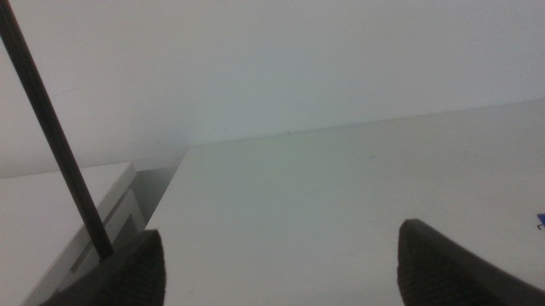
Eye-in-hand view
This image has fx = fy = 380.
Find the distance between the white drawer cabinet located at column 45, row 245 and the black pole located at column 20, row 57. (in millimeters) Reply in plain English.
The estimated distance from the black pole located at column 20, row 57 to the white drawer cabinet located at column 45, row 245 is 218 mm.
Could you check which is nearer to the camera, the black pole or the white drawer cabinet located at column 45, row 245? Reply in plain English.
The black pole and the white drawer cabinet located at column 45, row 245 differ in depth, and the closer of them is the black pole.
